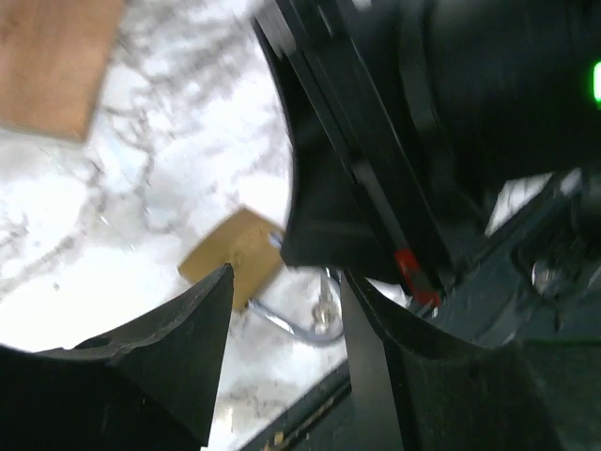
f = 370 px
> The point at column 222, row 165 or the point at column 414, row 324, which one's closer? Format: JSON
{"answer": "point at column 414, row 324"}
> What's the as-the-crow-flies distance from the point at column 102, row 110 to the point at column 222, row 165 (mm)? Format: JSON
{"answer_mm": 91}
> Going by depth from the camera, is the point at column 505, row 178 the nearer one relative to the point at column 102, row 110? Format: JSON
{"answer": true}
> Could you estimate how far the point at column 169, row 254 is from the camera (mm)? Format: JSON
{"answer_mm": 249}
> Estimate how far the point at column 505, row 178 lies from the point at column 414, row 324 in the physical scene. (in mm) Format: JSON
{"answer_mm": 43}
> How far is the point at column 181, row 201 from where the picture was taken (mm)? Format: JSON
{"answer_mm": 260}
